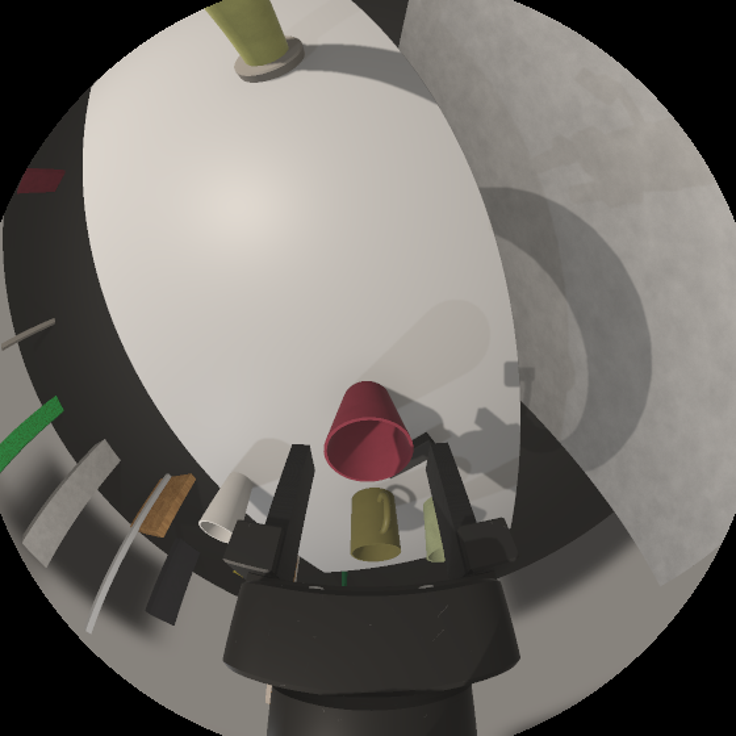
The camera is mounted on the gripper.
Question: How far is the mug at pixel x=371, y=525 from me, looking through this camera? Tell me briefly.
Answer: Estimated at 0.307 meters.

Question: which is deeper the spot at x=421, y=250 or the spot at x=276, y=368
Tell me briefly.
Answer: The spot at x=276, y=368, I'd say.

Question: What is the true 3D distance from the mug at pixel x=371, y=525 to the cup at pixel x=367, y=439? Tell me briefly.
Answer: Approximately 0.144 meters.

